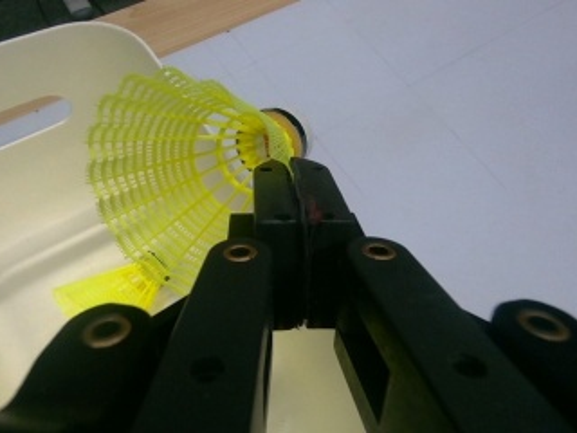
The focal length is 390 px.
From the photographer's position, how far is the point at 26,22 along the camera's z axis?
1.12 metres

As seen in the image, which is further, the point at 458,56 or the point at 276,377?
the point at 458,56

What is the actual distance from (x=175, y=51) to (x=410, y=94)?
24.1cm

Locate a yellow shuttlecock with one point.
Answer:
(174, 170)

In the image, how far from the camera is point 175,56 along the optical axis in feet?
1.24

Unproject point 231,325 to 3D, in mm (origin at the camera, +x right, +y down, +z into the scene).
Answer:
(-9, 17, 60)

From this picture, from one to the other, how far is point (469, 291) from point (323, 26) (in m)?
0.30

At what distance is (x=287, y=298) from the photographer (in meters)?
0.09

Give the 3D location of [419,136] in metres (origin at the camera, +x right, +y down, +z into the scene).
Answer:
(0.124, -0.077, 0.382)

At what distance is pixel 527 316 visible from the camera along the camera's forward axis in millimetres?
65

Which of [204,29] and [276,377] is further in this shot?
[204,29]

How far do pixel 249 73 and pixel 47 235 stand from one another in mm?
232

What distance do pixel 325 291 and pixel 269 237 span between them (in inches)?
0.71

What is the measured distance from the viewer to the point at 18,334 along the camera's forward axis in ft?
0.85

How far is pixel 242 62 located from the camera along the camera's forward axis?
38.5 cm

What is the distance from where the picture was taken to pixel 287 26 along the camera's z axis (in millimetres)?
412

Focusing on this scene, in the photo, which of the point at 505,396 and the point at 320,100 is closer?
the point at 505,396

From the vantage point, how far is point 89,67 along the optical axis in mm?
212
